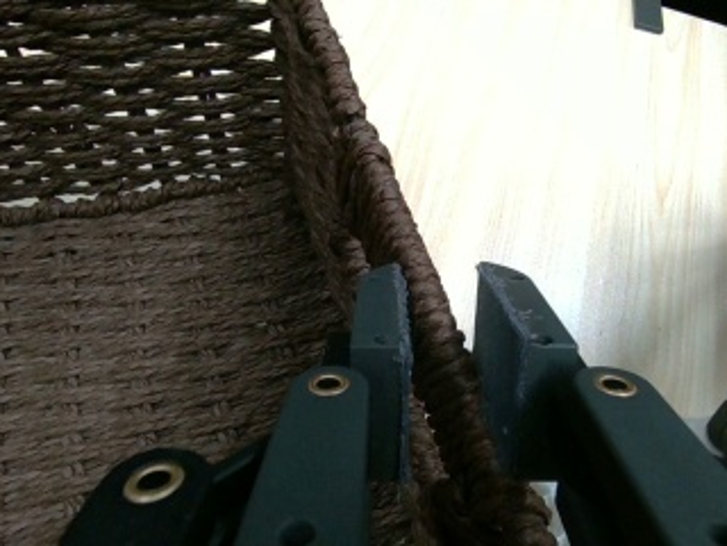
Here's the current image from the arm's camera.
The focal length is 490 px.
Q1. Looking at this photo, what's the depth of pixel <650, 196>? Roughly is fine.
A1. Somewhere near 0.28 m.

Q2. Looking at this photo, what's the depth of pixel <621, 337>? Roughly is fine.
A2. Somewhere near 0.23 m.

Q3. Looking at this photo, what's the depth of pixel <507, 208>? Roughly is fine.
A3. Somewhere near 0.27 m.

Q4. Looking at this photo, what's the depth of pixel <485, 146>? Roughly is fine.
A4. Somewhere near 0.29 m.

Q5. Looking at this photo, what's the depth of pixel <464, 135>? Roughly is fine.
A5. Somewhere near 0.29 m.

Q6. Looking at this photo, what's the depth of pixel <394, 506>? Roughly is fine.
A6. Somewhere near 0.18 m.

